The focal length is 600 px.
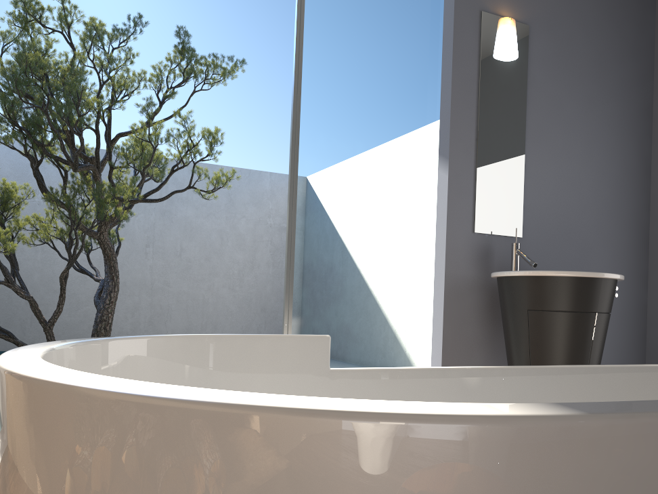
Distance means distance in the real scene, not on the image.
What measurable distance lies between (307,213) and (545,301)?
125 cm

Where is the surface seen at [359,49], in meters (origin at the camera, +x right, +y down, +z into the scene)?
(0.17, -1.06, 3.31)

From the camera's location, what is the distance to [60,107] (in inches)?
166

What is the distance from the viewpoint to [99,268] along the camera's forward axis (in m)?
8.15

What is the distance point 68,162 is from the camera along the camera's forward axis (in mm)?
4804

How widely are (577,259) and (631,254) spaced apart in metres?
0.50

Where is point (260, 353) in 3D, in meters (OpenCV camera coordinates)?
(-0.14, 0.21, 1.20)

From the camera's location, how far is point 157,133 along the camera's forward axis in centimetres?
464

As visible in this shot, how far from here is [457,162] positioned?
3403 mm

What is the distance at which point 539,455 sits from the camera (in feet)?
1.32

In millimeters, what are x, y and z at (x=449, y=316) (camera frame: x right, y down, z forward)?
(672, 388, 3314)

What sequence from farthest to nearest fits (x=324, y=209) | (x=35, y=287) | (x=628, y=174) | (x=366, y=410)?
(x=35, y=287) → (x=628, y=174) → (x=324, y=209) → (x=366, y=410)

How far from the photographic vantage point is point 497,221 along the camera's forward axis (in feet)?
11.4

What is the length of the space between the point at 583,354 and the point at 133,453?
281cm

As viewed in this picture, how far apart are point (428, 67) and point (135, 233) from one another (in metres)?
5.94

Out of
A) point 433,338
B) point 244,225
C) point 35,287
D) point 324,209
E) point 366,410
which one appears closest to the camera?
point 366,410

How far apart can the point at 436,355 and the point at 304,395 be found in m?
2.21

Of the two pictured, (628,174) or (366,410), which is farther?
(628,174)

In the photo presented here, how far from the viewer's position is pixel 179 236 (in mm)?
8640

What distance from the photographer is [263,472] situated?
1.31 feet

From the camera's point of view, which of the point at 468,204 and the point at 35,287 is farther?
the point at 35,287

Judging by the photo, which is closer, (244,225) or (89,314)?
(89,314)

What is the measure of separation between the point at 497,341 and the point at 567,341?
632 mm
